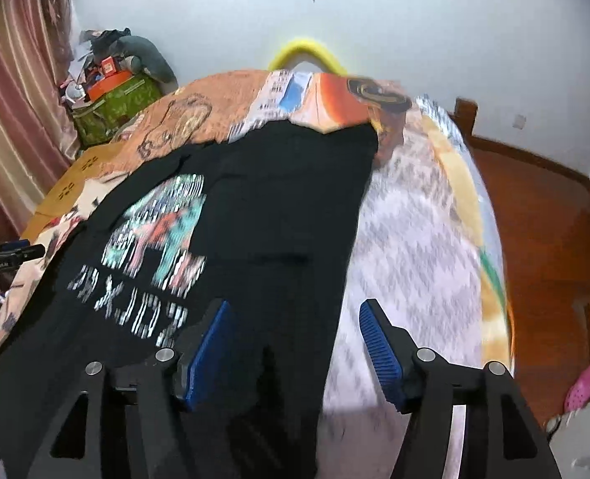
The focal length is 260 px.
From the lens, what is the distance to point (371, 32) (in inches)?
35.19

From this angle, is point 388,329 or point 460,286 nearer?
point 388,329

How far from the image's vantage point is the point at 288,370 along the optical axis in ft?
0.48

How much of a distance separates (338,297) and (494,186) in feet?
4.27

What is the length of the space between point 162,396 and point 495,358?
0.23 m

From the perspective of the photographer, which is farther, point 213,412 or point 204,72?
point 204,72

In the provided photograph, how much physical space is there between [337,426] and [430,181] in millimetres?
256

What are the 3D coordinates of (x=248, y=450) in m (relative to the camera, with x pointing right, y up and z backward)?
(-0.028, -0.125, -0.113)

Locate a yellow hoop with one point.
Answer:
(307, 50)

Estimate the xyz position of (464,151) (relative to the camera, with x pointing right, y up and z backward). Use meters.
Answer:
(0.325, 0.169, -0.395)

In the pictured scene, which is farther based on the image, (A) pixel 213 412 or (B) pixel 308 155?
(B) pixel 308 155

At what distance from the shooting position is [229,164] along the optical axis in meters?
0.30

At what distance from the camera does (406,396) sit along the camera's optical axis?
0.06 meters

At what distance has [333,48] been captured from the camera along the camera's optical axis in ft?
3.35

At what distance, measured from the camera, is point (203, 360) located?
0.242ft

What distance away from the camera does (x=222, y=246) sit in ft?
0.69

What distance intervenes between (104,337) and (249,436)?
16.5 cm

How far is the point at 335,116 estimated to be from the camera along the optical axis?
44.2 centimetres
